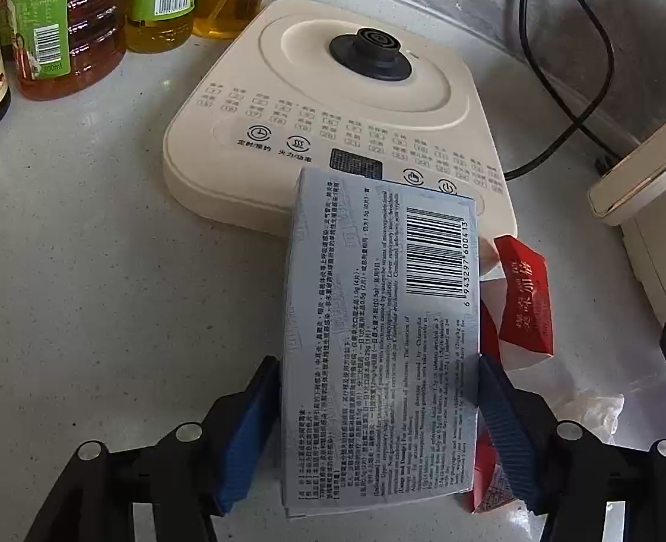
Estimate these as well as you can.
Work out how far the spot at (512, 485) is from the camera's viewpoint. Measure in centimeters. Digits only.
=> 7.2
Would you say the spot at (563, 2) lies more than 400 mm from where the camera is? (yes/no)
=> No.
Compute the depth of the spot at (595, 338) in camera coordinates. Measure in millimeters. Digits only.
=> 184
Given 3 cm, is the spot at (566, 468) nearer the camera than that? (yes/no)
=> No.
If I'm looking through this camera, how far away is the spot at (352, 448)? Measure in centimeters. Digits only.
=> 9.6
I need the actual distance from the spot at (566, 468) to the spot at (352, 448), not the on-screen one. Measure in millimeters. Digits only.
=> 59
